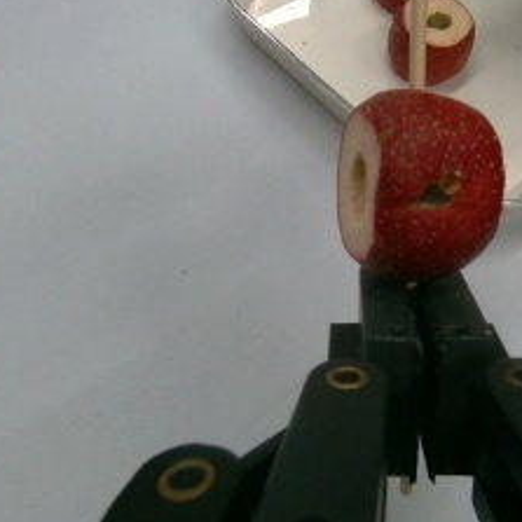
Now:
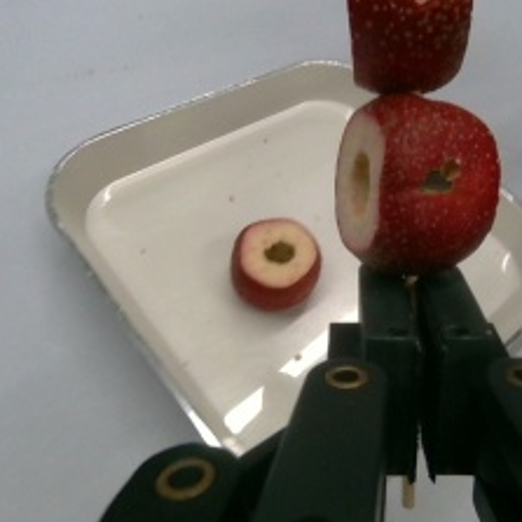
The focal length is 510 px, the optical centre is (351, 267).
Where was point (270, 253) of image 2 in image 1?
[430, 22]
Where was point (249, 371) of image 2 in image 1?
hidden
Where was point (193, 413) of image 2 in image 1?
hidden
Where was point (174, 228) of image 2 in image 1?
[328, 22]
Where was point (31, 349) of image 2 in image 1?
[226, 114]
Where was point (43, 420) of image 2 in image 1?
[248, 163]
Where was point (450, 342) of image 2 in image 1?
on the gripper
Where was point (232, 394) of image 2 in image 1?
hidden
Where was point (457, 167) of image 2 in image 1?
moved
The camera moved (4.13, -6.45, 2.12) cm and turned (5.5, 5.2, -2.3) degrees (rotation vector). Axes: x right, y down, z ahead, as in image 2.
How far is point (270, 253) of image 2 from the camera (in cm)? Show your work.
Same point in image 1: (430, 22)
Lens distortion: small
Corrected for the turn = (430, 22) rotated by (-5.5, -5.2, 2.3) degrees = (389, 84)
Shift in y = 84 - 253 = -169 px
Pixels from centre = 84 - 267 = -183 px
Depth = (focal length × move down - pixels from centre × move ahead) / shift = (510 × (-6.45) - (-183) × 2.12) / (-169) = (-3289.5 - (-387.96)) / (-169) = -2901.54 / (-169) = 17.2 cm
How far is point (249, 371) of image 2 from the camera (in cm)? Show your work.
Same point in image 1: hidden, so can't triangulate
Estimated depth ≈ 16.5 cm
